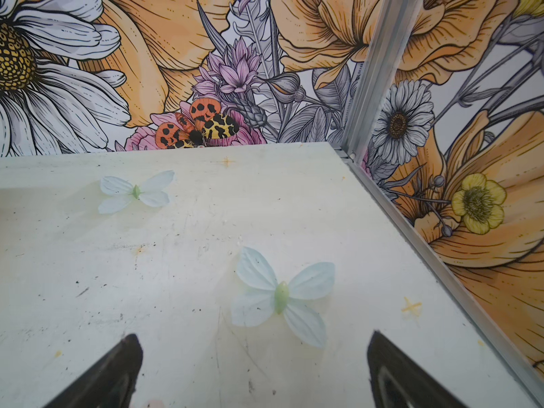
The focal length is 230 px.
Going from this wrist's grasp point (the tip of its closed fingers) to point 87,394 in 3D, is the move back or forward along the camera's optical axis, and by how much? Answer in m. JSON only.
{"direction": "back", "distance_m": 0.033}

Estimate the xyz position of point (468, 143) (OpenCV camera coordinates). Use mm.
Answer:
(235, -67, 299)

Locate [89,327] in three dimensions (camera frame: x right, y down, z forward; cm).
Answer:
(-15.7, 10.0, 18.0)

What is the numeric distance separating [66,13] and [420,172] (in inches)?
20.92

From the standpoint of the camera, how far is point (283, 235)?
27.8cm

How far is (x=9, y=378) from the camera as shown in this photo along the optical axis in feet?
0.487

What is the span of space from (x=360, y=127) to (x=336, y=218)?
9.24 inches

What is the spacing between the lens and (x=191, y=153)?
0.396 m

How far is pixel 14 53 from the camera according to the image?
29.6 cm

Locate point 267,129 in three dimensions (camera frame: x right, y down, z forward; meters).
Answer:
(-0.012, -0.135, 0.453)

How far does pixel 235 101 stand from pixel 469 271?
1.356ft

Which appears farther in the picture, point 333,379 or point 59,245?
point 59,245

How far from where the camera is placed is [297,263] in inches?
9.85

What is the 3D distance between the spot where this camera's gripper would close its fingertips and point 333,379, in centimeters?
12.4

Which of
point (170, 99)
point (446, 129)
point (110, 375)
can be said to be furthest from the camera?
point (170, 99)

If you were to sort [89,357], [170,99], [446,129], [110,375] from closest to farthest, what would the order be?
1. [110,375]
2. [89,357]
3. [446,129]
4. [170,99]

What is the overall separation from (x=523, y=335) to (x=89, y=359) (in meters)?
0.415

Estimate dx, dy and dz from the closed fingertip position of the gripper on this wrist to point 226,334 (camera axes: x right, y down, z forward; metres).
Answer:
(-0.031, 0.050, 0.097)

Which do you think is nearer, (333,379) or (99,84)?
(333,379)

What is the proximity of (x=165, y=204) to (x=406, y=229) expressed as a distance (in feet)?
1.104

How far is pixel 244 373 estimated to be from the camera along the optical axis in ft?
0.559

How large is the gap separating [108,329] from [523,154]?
42.1 cm

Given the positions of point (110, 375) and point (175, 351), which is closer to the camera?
point (110, 375)

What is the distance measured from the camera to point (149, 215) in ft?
0.918

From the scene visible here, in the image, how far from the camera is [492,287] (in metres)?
0.281

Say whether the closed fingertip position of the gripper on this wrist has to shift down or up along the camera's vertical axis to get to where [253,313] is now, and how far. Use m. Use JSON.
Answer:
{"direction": "down", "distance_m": 0.040}

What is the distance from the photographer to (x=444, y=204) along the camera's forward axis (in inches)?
13.06
